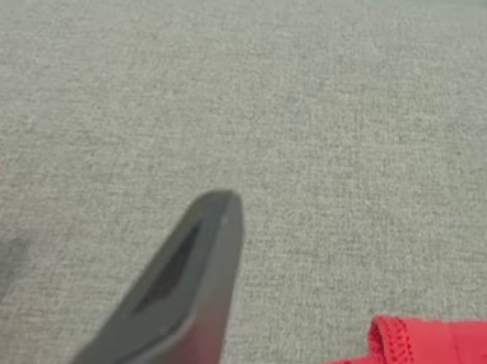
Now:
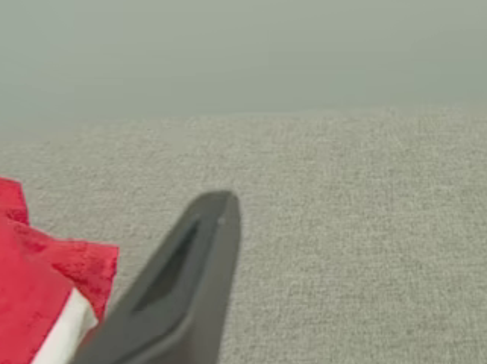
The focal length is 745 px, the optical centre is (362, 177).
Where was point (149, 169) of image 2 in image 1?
[63, 43]
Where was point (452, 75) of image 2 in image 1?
out of view
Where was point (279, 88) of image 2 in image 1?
out of view
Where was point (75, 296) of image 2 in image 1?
out of view
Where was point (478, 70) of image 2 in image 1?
out of view
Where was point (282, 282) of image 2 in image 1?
hidden
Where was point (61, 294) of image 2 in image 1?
out of view
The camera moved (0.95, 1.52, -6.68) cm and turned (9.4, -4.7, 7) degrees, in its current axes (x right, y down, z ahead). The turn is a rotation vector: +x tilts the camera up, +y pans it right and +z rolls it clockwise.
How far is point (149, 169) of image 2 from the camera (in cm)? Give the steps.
Match in image 1: (63, 43)
Lens distortion: small
Corrected for the turn = (63, 43) rotated by (-9.4, 4.7, -7) degrees = (129, 201)
Disparity in y = 201 - 169 = 32 px
Pixels from centre = 201 - 177 = 24 px
Depth = (focal length · move down - pixels from centre · move ahead) / disparity = (745 · 1.52 - 24 · (-6.68)) / 32 = (1132.4 - (-160.32)) / 32 = 1292.72 / 32 = 40.4 cm
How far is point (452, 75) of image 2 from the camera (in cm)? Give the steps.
Match in image 1: out of view, so can't triangulate
Depth ≈ 78.2 cm
